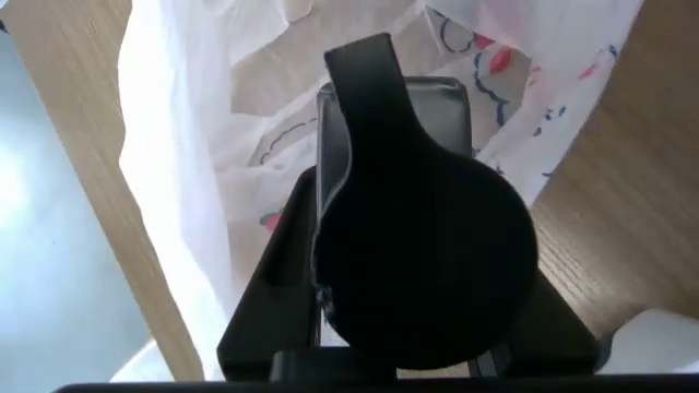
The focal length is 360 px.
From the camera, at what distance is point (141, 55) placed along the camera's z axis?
0.136 m

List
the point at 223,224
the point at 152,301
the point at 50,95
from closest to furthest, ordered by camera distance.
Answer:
the point at 223,224 → the point at 152,301 → the point at 50,95

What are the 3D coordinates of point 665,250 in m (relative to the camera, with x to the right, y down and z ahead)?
(0.161, 0.029, 0.180)

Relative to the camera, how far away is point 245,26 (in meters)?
0.269

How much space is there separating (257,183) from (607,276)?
0.703 ft

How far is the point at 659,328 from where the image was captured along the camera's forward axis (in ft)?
0.511

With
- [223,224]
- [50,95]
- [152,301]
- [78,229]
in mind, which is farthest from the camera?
[78,229]

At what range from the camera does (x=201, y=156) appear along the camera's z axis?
0.536 ft

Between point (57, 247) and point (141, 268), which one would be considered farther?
point (57, 247)

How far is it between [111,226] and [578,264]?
1.015ft

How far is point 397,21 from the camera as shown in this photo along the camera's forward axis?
0.250 metres

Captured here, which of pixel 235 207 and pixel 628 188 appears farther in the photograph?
pixel 235 207

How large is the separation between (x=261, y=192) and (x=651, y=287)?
227 mm

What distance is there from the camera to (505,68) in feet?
0.727

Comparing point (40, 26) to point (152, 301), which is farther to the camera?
point (40, 26)

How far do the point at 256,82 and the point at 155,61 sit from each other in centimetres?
13.6

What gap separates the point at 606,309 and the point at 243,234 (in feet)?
0.705

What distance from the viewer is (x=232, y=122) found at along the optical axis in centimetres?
26.4

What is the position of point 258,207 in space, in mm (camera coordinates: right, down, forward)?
(-62, 9, 244)

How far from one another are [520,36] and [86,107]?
1.097ft

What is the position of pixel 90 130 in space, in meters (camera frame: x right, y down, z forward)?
(-0.213, -0.052, 0.292)

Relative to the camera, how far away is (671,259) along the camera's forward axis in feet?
0.586

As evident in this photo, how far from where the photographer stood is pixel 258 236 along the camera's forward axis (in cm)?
24.1
